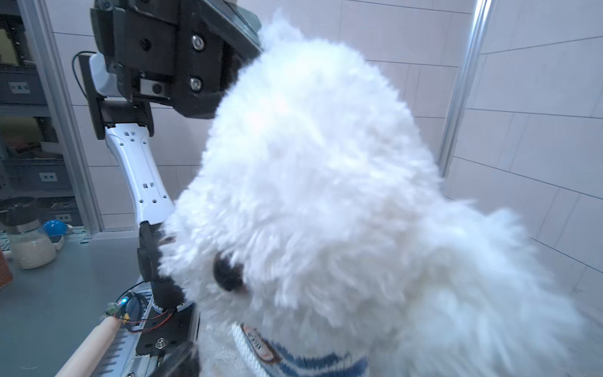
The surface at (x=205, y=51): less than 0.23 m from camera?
yes
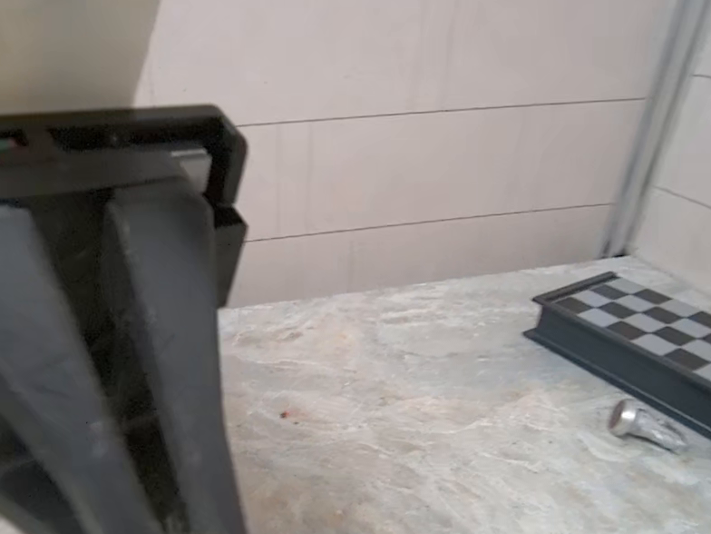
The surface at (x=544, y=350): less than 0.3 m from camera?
no
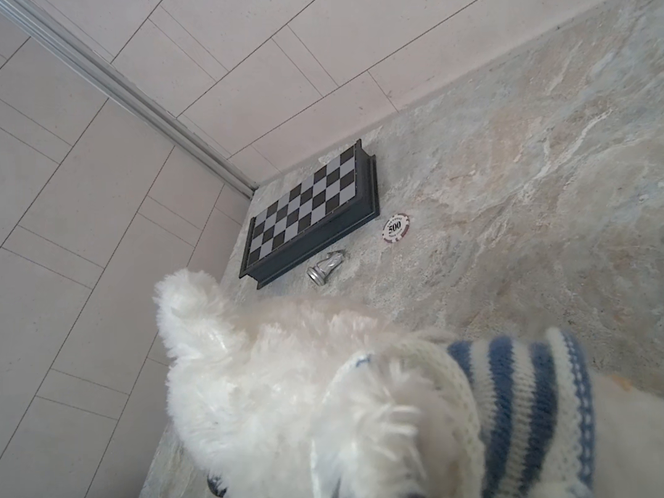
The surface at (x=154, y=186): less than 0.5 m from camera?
no
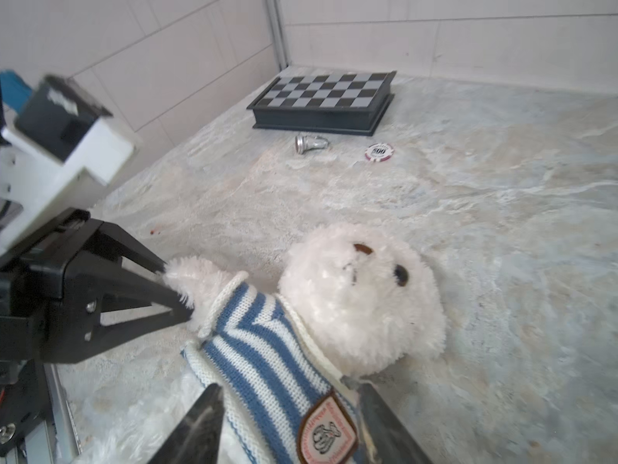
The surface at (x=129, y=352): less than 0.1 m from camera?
no
